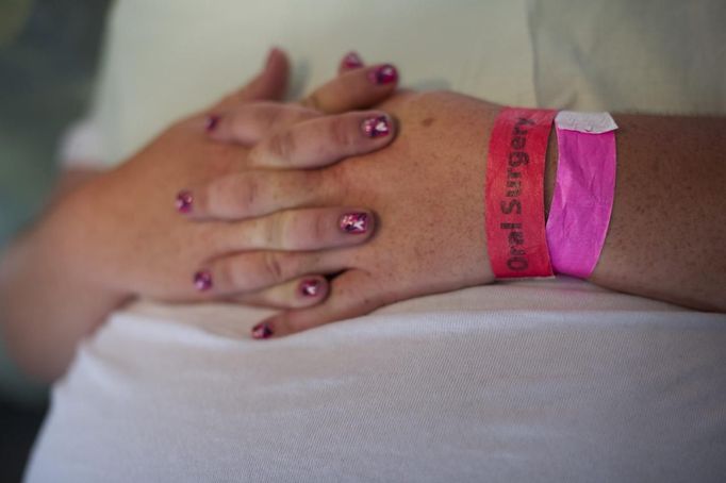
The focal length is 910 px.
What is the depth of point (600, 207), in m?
0.333
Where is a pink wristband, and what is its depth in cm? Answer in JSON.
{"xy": [582, 192], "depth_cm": 33.4}
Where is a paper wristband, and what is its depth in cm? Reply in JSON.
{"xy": [516, 195], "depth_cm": 34.1}
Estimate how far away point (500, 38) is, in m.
0.407
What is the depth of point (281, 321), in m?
0.391
